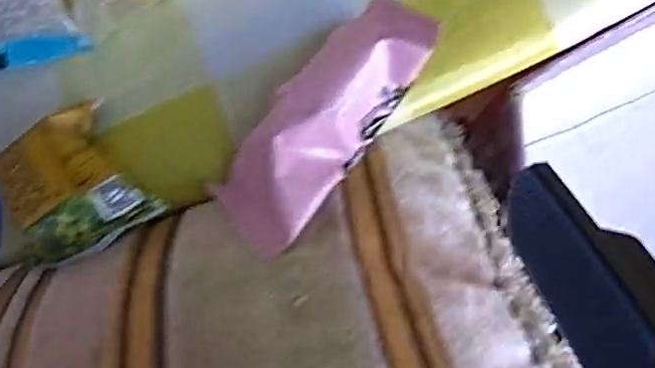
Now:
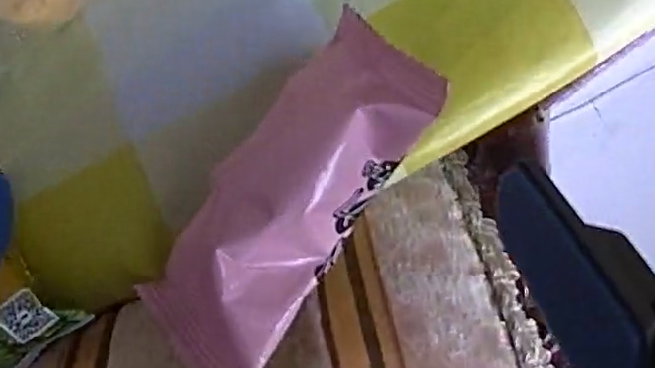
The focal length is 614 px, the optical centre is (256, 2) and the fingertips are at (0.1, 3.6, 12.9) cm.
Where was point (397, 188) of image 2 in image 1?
[406, 132]
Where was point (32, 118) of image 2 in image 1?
[131, 64]
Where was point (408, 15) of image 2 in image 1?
[420, 2]
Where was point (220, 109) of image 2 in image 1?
[280, 60]
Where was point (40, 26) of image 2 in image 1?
out of view
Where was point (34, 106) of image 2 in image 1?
[134, 56]
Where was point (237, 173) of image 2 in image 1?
[290, 96]
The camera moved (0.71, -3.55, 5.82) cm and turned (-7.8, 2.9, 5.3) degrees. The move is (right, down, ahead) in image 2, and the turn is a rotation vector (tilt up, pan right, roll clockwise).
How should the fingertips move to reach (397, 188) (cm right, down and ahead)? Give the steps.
Same point in image 1: (406, 132)
Lens distortion: small
With the camera's turn undone = (406, 132) rotated by (7.8, -2.9, -5.3) degrees = (378, 33)
Disparity in y = 33 − 188 = -155 px
Pixels from centre = 33 − 2 = 31 px
Depth = (focal length × move down − pixels from centre × move ahead) / disparity = (614 × (-3.55) − 31 × 5.82) / (-155) = (-2179.7 − 180.42) / (-155) = -2360.12 / (-155) = 15.2 cm
Right of the camera ≈ 3.7 cm
Down from the camera ≈ 4.9 cm
Offset = (right, down, depth) − fingertips = (3.7, 4.9, 15.2) − (0.1, 3.6, 12.9) = (3.6, 1.3, 2.3) cm
Would the fingertips close on that exact spot? no
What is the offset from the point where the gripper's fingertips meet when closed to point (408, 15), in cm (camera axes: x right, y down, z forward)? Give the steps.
Same point in image 1: (420, 2)
Lens distortion: small
With the camera's turn undone = (420, 2) rotated by (7.8, -2.9, -5.3) degrees = (384, -95)
Disparity in y = -95 − 15 = -110 px
Pixels from centre = -95 − 2 = -97 px
Depth = (focal length × move down − pixels from centre × move ahead) / disparity = (614 × (-3.55) − (-97) × 5.82) / (-110) = (-2179.7 − (-564.54)) / (-110) = -1615.16 / (-110) = 14.7 cm
Right of the camera = (x − centre x) × depth / focal length = (408 − 256) × 14.7 / 614 = 3.6 cm
Down from the camera = (y − centre y) × depth / focal length = (15 − 2) × 14.7 / 614 = 0.3 cm
Offset = (right, down, depth) − fingertips = (3.6, 0.3, 14.7) − (0.1, 3.6, 12.9) = (3.5, -3.3, 1.8) cm
Would the fingertips close on that exact spot? no
